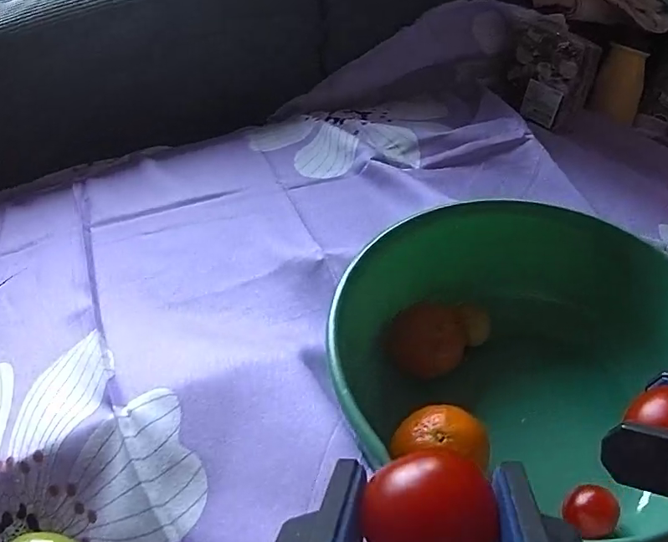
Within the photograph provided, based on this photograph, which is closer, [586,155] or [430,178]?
[430,178]

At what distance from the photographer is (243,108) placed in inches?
21.65

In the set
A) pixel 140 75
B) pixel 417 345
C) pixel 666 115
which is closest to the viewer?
pixel 417 345

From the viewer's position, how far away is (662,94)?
586 millimetres

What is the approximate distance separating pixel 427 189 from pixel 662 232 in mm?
240

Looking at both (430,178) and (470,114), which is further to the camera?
(470,114)

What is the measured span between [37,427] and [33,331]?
0.309ft

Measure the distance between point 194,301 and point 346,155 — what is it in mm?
198

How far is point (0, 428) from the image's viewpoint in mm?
228

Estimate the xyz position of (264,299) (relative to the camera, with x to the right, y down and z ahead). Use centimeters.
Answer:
(-4.5, 1.8, 32.7)

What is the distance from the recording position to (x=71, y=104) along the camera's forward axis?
46.8 centimetres

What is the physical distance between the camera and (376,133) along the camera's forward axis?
0.483 metres

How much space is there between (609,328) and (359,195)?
0.716 ft

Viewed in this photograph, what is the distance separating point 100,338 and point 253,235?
14.0cm

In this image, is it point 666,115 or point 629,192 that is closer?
point 629,192

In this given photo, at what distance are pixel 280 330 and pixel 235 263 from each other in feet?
0.248

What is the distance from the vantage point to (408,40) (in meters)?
0.538

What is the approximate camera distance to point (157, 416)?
0.228 metres

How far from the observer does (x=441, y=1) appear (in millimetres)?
556

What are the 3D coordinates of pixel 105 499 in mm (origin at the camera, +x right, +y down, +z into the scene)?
(-114, 101, 209)

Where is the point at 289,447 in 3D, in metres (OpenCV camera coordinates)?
(-0.021, 0.076, 0.217)

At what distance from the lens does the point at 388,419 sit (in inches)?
9.87

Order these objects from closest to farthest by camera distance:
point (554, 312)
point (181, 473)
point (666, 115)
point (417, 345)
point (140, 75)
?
point (181, 473), point (417, 345), point (554, 312), point (140, 75), point (666, 115)
